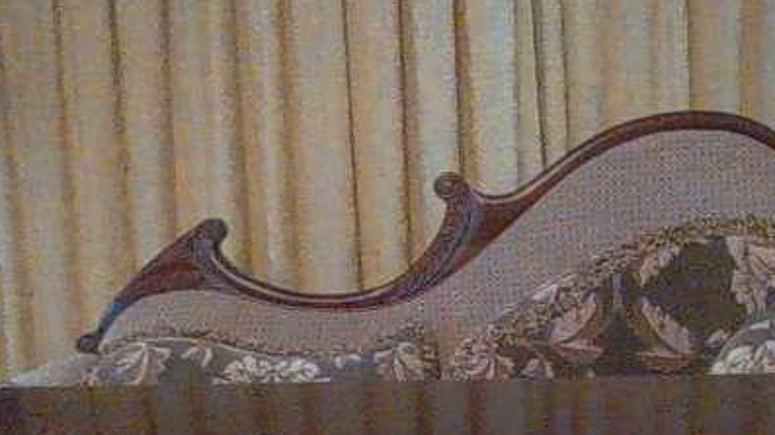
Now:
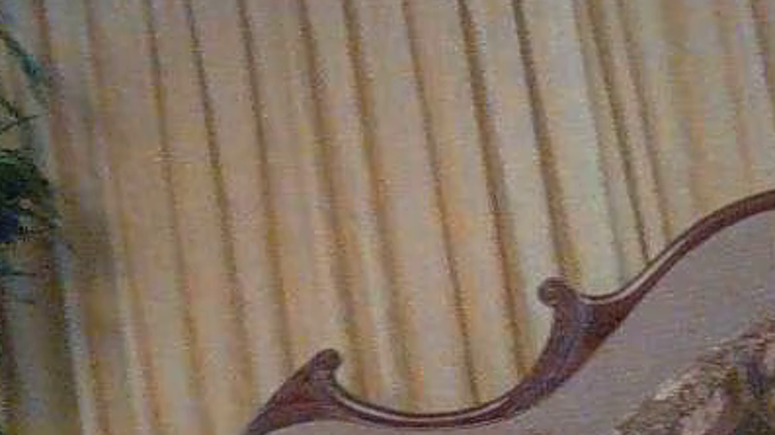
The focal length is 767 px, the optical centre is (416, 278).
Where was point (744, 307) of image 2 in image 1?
[628, 220]
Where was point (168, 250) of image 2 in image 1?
[51, 97]
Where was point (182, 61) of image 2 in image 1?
out of view
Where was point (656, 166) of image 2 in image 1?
[567, 78]
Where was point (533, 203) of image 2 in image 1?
[441, 98]
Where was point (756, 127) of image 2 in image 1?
[667, 52]
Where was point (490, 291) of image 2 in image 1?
[387, 182]
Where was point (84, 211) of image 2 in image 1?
out of view
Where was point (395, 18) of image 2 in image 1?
out of view
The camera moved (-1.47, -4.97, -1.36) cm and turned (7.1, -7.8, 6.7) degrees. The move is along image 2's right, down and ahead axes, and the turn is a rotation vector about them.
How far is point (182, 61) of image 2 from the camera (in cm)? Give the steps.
Match in image 1: out of view, so can't triangulate
Estimated depth ~ 247.6 cm
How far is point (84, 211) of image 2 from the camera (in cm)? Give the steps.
Match in image 1: out of view, so can't triangulate
Estimated depth ~ 256.0 cm
